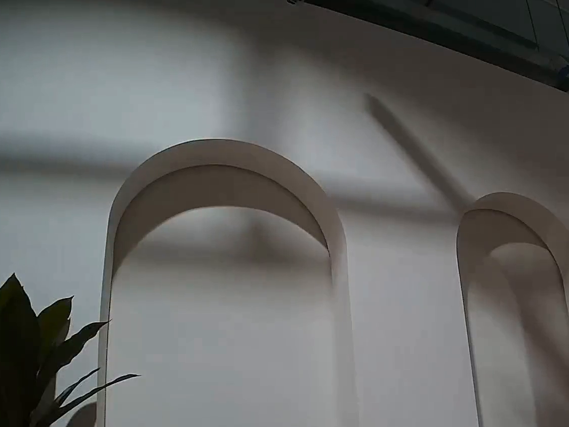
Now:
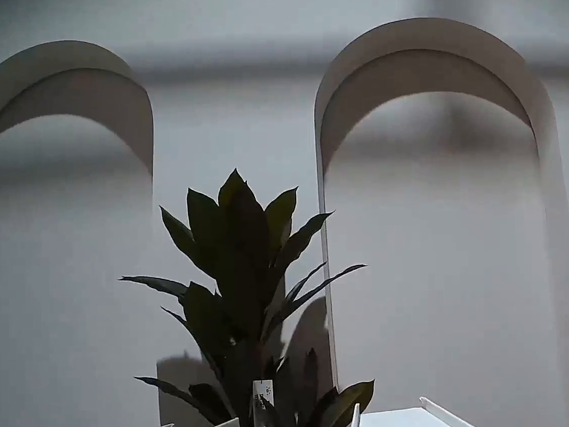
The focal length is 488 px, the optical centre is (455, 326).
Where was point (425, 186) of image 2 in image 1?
[217, 295]
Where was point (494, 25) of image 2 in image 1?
[299, 155]
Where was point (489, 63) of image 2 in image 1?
[293, 187]
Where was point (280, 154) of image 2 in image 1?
[69, 254]
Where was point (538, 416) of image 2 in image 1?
out of view
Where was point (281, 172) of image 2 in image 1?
[68, 272]
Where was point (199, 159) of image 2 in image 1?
out of view
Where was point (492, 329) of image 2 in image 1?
out of view
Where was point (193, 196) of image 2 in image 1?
out of view
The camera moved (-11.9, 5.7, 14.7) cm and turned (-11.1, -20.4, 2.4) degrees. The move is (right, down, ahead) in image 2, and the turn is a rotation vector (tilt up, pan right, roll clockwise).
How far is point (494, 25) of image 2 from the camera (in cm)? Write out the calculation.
In image 1: (299, 155)
Lens distortion: too large to triangulate
Depth ≈ 161.9 cm
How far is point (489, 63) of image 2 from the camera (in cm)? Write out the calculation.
In image 1: (293, 187)
Lens distortion: too large to triangulate
Depth ≈ 175.9 cm
